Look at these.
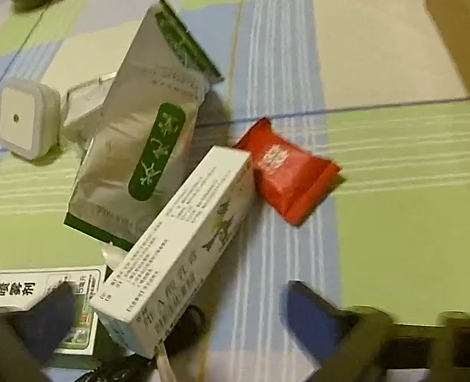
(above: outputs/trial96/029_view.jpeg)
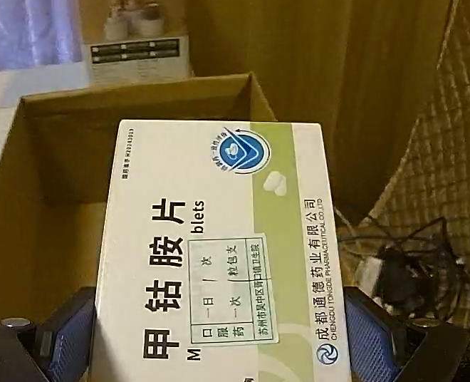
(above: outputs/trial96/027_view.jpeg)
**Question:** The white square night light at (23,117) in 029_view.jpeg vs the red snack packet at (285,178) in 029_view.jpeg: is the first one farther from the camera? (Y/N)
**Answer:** Y

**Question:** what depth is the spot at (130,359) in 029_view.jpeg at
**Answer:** Along the camera's viewing axis, the spot at (130,359) in 029_view.jpeg is 22.1 centimetres out.

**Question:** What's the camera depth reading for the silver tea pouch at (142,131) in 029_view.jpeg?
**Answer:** The silver tea pouch at (142,131) in 029_view.jpeg sits 24.8 centimetres from the camera.

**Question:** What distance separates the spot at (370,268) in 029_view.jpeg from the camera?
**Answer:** Relative to the camera, the spot at (370,268) in 029_view.jpeg sits at a depth of 24.0 centimetres.

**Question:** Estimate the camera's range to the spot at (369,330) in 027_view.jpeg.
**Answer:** The range from the camera to the spot at (369,330) in 027_view.jpeg is 11.6 centimetres.

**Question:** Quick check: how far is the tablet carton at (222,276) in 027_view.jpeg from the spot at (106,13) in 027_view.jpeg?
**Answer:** The real-world distance between the tablet carton at (222,276) in 027_view.jpeg and the spot at (106,13) in 027_view.jpeg is approximately 52.9 centimetres.

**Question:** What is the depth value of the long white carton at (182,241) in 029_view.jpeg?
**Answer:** From the look of it, the long white carton at (182,241) in 029_view.jpeg is 21.4 centimetres from the camera.

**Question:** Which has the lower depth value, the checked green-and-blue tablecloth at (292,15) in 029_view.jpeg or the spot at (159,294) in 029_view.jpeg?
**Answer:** Of the checked green-and-blue tablecloth at (292,15) in 029_view.jpeg and the spot at (159,294) in 029_view.jpeg, the one in front from the camera's view is the spot at (159,294) in 029_view.jpeg.

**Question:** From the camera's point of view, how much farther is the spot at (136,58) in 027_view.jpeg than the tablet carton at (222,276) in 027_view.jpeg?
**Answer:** Relative to the tablet carton at (222,276) in 027_view.jpeg, the spot at (136,58) in 027_view.jpeg is further back by 49.8 centimetres.

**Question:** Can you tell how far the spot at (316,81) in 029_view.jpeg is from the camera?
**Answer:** Relative to the camera, the spot at (316,81) in 029_view.jpeg sits at a depth of 33.6 centimetres.

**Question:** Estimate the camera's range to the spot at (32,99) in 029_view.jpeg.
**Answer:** The camera depth at the spot at (32,99) in 029_view.jpeg is 32.5 centimetres.

